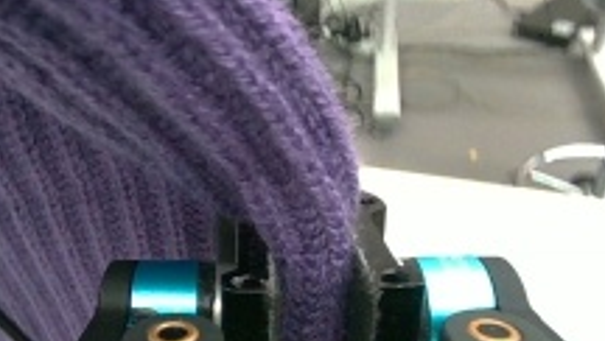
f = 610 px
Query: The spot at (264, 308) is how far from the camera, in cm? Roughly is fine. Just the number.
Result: 8
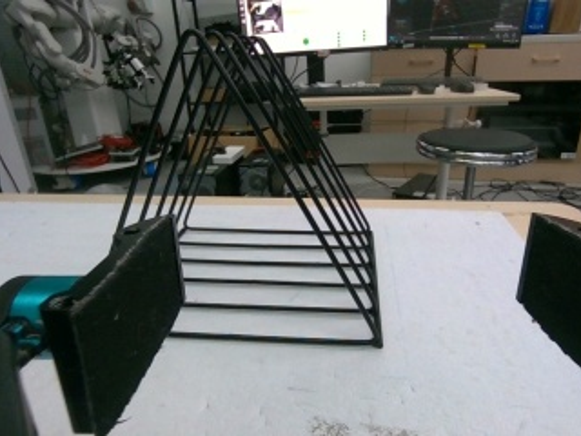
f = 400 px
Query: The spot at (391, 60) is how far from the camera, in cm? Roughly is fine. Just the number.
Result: 230
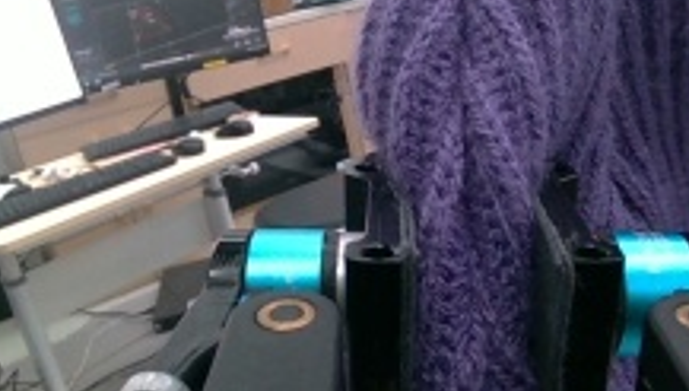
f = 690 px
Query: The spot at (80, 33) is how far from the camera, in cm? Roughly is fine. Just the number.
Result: 173
